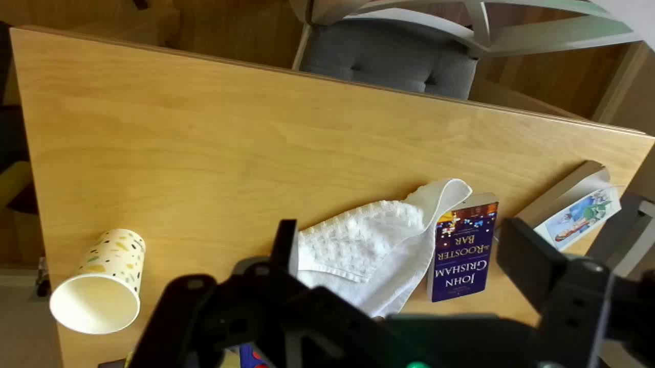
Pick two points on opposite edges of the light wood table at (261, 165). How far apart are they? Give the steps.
Actual size ≈ 74.6 cm
Edge pixels: (38, 200), (565, 118)
Apparent size = √((565 - 38)² + (200 - 118)²) = 533 px
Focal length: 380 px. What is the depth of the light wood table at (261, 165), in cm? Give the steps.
Distance = focal length × actual size / apparent size = 380 × 74.6 / 533 = 53.2 cm
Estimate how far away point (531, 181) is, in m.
0.614
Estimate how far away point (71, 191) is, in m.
0.477
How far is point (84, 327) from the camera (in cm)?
44.2
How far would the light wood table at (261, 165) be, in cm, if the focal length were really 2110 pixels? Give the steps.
Distance = focal length × actual size / apparent size = 2110 × 74.6 / 533 = 295.3 cm
